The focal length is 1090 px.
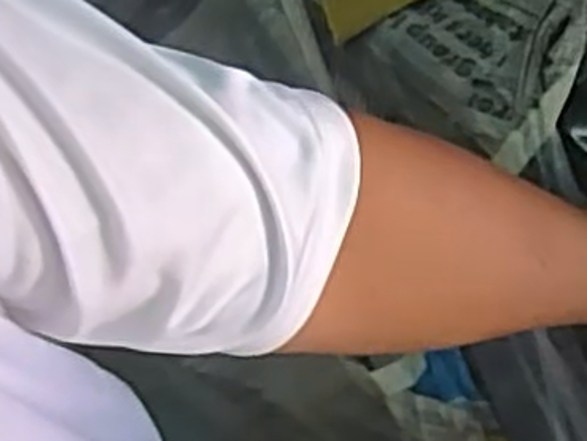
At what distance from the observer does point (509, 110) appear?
591 mm

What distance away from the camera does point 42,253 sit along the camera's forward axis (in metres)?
0.28

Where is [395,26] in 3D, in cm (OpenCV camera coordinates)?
(6.1, -11.7, 65.0)

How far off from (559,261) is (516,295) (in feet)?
0.08

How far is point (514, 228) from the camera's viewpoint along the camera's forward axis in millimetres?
413

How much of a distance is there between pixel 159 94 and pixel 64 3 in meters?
0.04

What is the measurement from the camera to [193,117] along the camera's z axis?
309 mm

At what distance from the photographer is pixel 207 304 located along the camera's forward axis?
32.2 centimetres

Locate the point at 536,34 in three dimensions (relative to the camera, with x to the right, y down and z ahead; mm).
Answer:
(136, -104, 604)

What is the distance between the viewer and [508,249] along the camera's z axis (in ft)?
1.35

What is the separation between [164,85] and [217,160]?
0.03m

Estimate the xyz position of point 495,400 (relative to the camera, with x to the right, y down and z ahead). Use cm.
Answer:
(12.1, 10.7, 65.1)

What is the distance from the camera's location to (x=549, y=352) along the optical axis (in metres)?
0.60

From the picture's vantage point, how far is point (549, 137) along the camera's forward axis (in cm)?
58.0

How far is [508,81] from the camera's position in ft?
1.96
